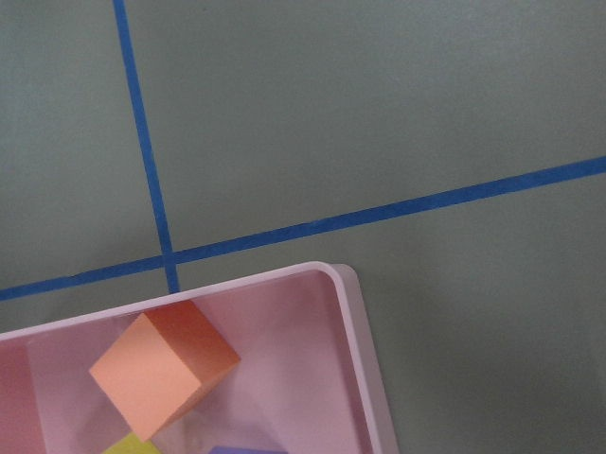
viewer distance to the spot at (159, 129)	36 cm
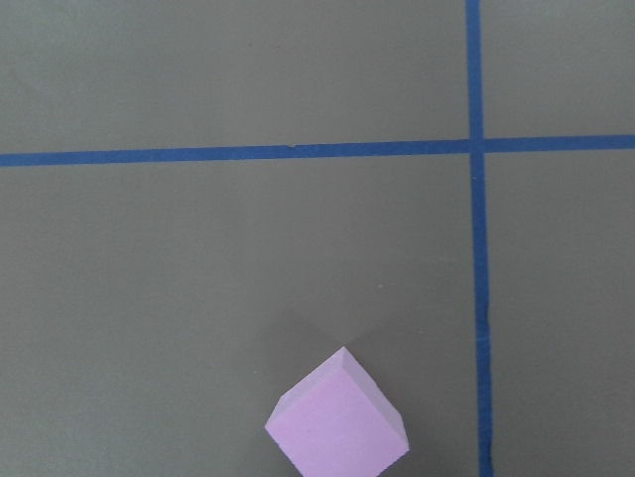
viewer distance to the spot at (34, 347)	36 cm
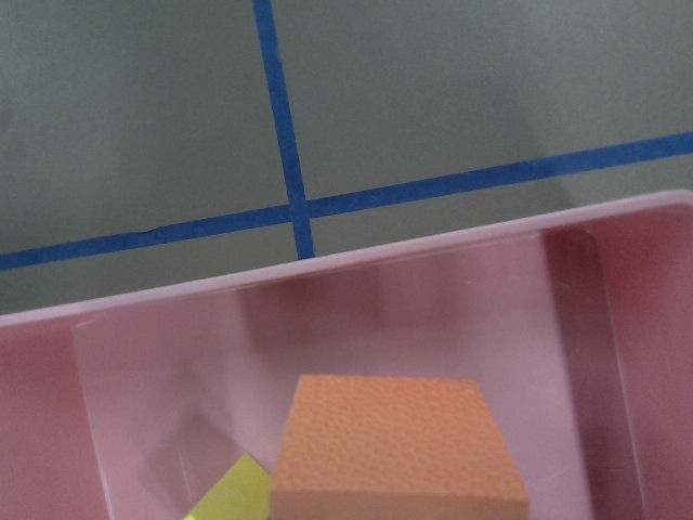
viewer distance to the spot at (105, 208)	30 cm
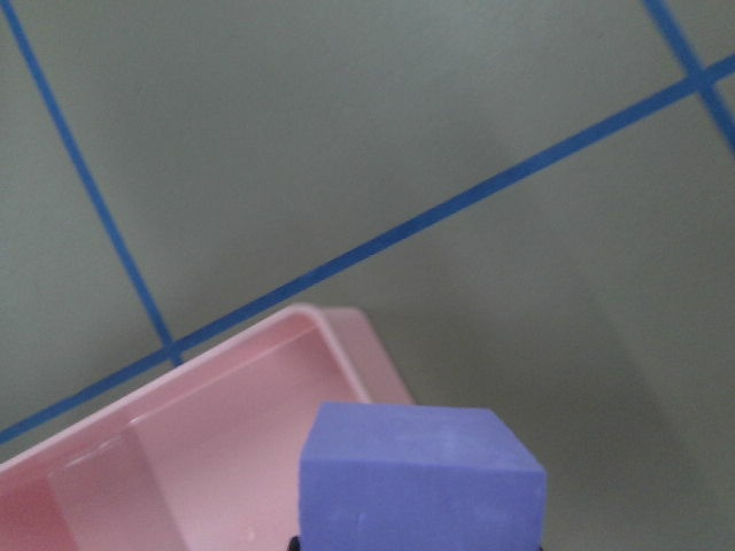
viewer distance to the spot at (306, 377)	37 cm
